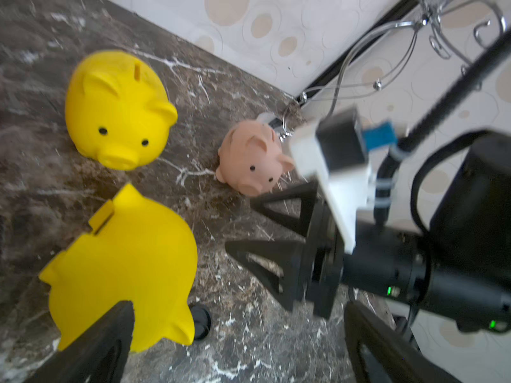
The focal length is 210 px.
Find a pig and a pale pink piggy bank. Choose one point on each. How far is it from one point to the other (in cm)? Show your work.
Pig: pixel (121, 115), depth ~ 19.6 cm
Pale pink piggy bank: pixel (255, 162), depth ~ 30.7 cm
Gap in the image plane ~ 13.5 cm
Depth gap = 30.7 - 19.6 = 11.1 cm
Straight-line distance = sqrt(gap in the image plane**2 + depth gap**2) = sqrt(13.5**2 + 11.1**2) = 17.5 cm
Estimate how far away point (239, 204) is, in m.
0.372
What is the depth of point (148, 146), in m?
0.224
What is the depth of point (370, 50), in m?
0.668
